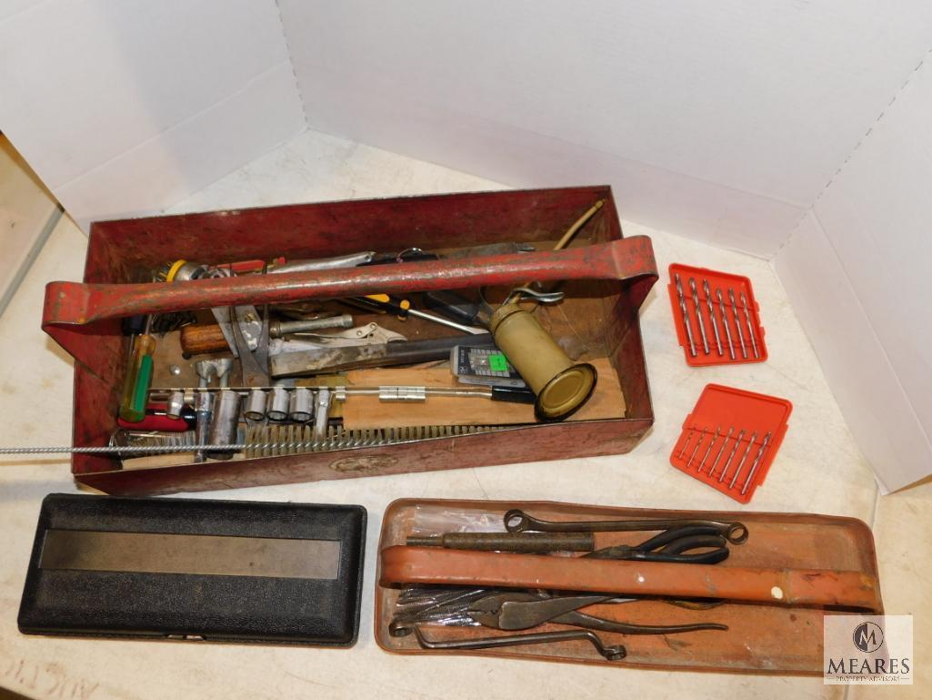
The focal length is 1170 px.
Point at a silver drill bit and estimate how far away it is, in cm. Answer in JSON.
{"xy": [685, 315], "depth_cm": 102.8}
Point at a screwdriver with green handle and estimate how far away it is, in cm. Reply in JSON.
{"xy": [138, 376], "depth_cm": 94.9}
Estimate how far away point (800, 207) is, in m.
0.989
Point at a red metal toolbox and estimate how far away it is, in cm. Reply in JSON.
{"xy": [350, 232], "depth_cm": 100.1}
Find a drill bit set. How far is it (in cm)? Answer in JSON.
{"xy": [732, 440], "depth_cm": 98.6}
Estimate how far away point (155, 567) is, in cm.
90.1
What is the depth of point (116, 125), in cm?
96.4
